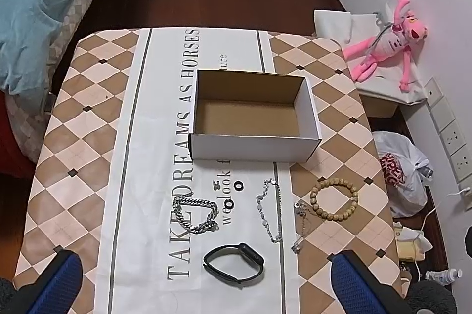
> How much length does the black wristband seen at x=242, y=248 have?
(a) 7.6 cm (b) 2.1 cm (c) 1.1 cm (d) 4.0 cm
(a)
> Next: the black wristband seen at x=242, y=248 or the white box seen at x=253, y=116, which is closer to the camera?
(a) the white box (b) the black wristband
(b)
